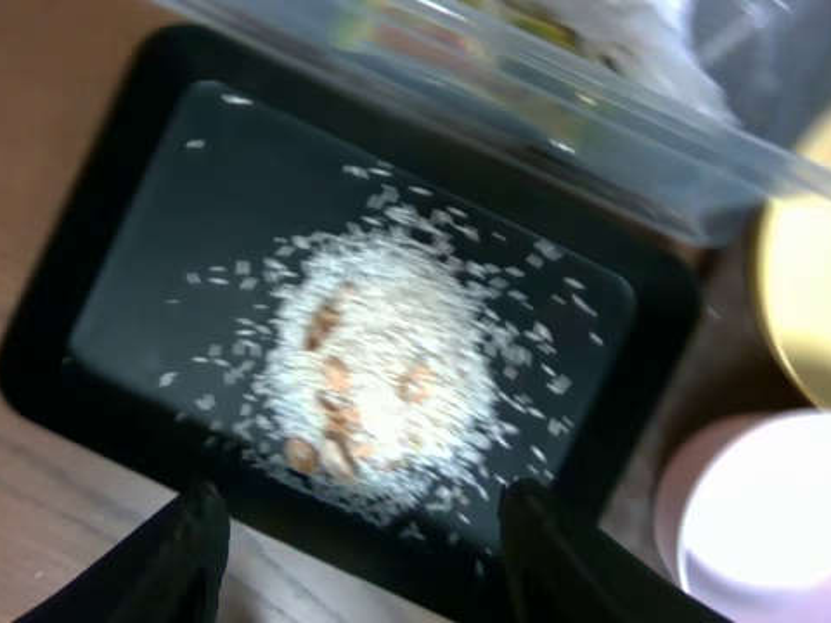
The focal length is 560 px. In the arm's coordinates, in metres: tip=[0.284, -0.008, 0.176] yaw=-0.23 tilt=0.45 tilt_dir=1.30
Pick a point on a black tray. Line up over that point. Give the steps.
Black tray: at (97, 336)
Going straight down, the gripper lands at: (346, 379)
Offset right in the image ≈ -0.124 m
Offset up in the image ≈ 0.018 m
Image right, in the arm's axes = (cos(yaw), sin(yaw)) = (cos(-0.23), sin(-0.23)) = (0.974, -0.228)
Image up, in the arm's axes = (-sin(yaw), cos(yaw)) = (0.228, 0.974)
Move = offset right × image right + offset up × image up = -0.124 × (0.974, -0.228) + 0.018 × (0.228, 0.974) = (-0.117, 0.046) m
New position = tip + move = (0.284, -0.008) + (-0.117, 0.046) = (0.167, 0.038) m
Length of the move = √((-0.117)² + 0.046²) = 0.126 m
Lined up before the move (within 0.02 m)? 0.126 ≥ 0.02, so no
